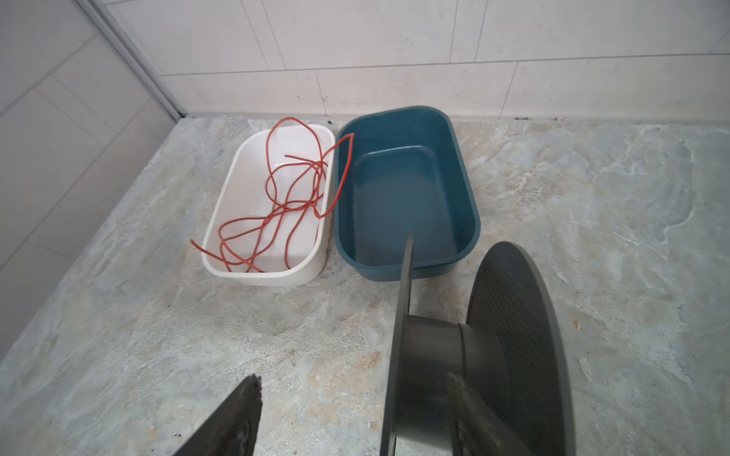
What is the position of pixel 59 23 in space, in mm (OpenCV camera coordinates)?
(-510, -367, 450)

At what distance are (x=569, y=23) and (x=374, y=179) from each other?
310 millimetres

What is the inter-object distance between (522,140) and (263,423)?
1.680ft

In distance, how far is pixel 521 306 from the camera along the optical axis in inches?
5.41

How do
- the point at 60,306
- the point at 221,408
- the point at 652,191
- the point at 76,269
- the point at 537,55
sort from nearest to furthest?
the point at 221,408 < the point at 652,191 < the point at 537,55 < the point at 60,306 < the point at 76,269

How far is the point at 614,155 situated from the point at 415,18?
33.5 cm

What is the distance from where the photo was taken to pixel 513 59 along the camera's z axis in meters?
0.380

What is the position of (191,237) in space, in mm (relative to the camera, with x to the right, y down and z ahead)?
(-271, -13, 435)

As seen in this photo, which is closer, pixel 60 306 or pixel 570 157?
pixel 570 157

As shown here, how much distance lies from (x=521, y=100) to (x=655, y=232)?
0.254m

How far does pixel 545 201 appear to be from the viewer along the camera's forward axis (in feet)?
1.136

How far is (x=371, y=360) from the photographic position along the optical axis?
0.975ft

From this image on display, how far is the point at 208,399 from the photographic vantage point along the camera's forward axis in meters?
0.311

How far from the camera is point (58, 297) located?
0.429 m

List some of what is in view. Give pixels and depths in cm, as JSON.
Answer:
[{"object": "blue tub", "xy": [470, 205], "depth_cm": 29.3}, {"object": "white tub", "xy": [276, 281], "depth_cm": 31.8}]

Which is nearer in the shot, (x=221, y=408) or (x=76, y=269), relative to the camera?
(x=221, y=408)

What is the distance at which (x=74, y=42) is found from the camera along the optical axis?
0.471 meters

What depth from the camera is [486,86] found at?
0.420 metres
